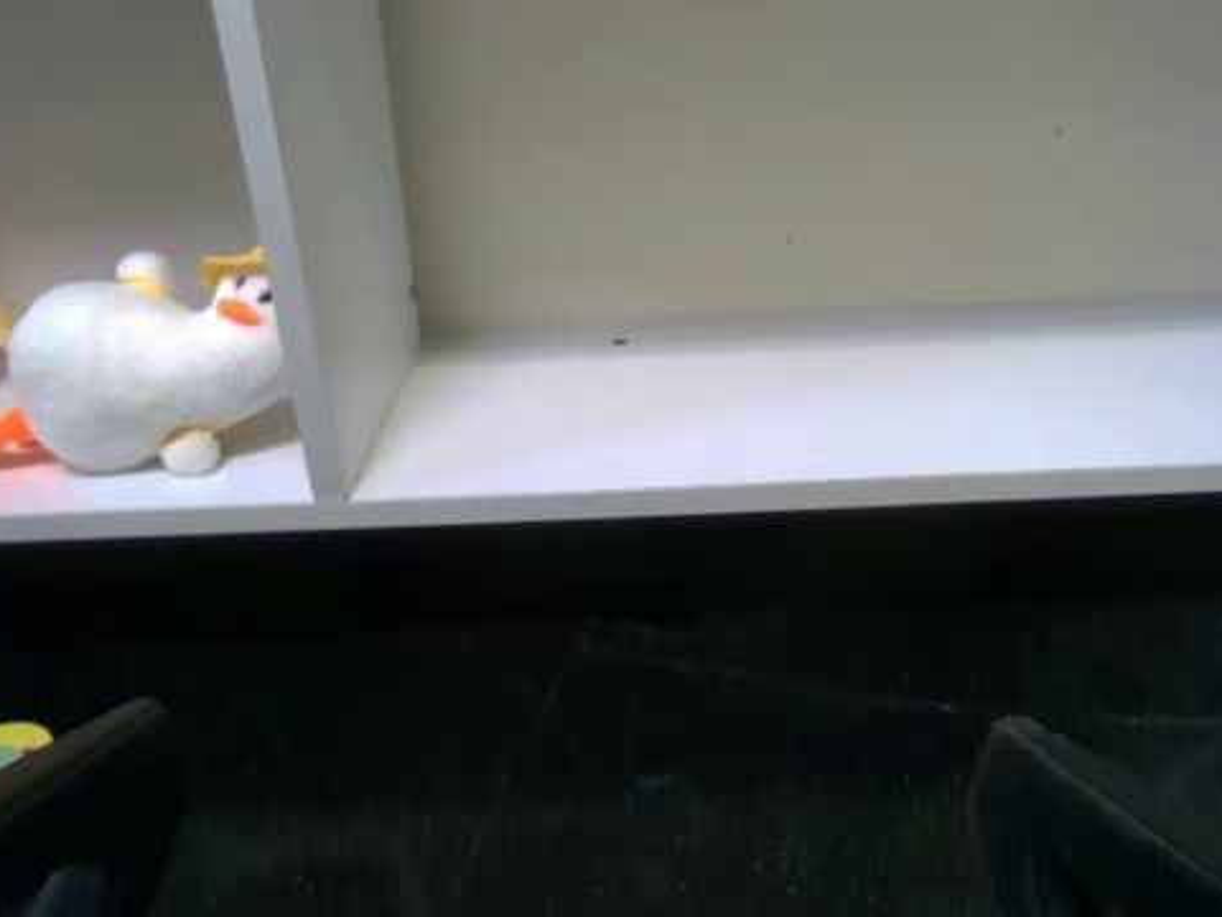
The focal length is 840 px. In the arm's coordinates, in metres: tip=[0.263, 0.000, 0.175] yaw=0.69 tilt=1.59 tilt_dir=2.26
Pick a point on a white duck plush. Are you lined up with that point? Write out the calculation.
White duck plush: at (138, 370)
Spot straight below the gripper: below the picture
Offset right in the picture ≈ -0.175 m
Offset up in the picture ≈ 0.221 m
Picture right, in the arm's axes = (cos(yaw), sin(yaw)) = (cos(0.69), sin(0.69)) = (0.771, 0.637)
Picture up, in the arm's axes = (-sin(yaw), cos(yaw)) = (-0.637, 0.771)
Move = offset right · picture right + offset up · picture up = -0.175 · (0.771, 0.637) + 0.221 · (-0.637, 0.771) = (-0.276, 0.059) m
Goal = tip + move = (0.263, 0.000) + (-0.276, 0.059) = (-0.013, 0.059) m
Length of the move = √((-0.276)² + 0.059²) = 0.282 m
Lined up (within 0.02 m)? 0.282 ≥ 0.02, so no
